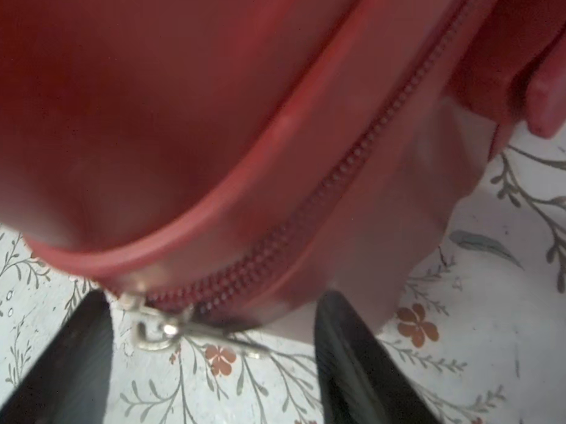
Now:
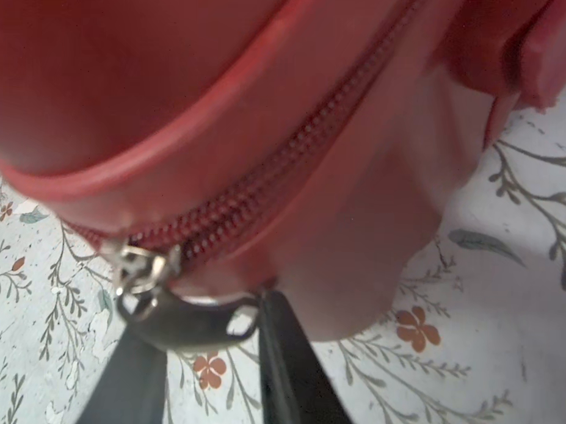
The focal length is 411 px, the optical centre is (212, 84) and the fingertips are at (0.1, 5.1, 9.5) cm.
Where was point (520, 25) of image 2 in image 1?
[527, 62]
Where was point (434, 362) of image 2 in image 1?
[432, 357]
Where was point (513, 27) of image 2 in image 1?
[520, 63]
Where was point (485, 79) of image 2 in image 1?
[491, 109]
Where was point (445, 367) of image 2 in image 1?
[443, 362]
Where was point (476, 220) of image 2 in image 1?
[477, 221]
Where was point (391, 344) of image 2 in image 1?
[392, 339]
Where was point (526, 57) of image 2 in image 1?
[532, 94]
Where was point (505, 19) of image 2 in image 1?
[513, 56]
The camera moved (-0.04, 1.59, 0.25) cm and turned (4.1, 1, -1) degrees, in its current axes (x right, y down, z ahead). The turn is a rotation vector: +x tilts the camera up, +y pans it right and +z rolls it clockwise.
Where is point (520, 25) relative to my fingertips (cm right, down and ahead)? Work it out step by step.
Match in image 1: (527, 62)
Lens distortion: small
Without the rotation = (527, 62) rotated by (-4.1, -1, 1) degrees = (516, 97)
Disparity in y = 97 - 25 = 72 px
Pixels from centre = 97 - 84 = 13 px
Depth = (focal length · move down - pixels from centre · move ahead) / disparity = (411 · 1.59 - 13 · 0.25) / 72 = (653.49 - 3.25) / 72 = 650.24 / 72 = 9.0 cm
Right of the camera = (x - centre x) · depth / focal length = (520 - 212) · 9.0 / 411 = 6.7 cm
Down from the camera = (y - centre y) · depth / focal length = (25 - 84) · 9.0 / 411 = -1.3 cm
Offset = (right, down, depth) - fingertips = (6.7, -1.3, 9.0) - (0.1, 5.1, 9.5) = (6.6, -6.4, -0.5) cm
Between the fingers? no
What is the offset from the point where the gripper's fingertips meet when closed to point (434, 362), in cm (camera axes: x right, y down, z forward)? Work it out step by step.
Match in image 1: (432, 357)
Lens distortion: small
Without the rotation = (432, 357) rotated by (-4.1, -1, 1) degrees = (429, 403)
Disparity in y = 403 - 362 = 41 px
Pixels from centre = 403 - 84 = 319 px
Depth = (focal length · move down - pixels from centre · move ahead) / disparity = (411 · 1.59 - 319 · 0.25) / 41 = (653.49 - 79.75) / 41 = 573.74 / 41 = 14.0 cm
Right of the camera ≈ 7.6 cm
Down from the camera ≈ 8.8 cm
Offset = (right, down, depth) - fingertips = (7.6, 8.8, 14.0) - (0.1, 5.1, 9.5) = (7.5, 3.7, 4.5) cm
Between the fingers? no
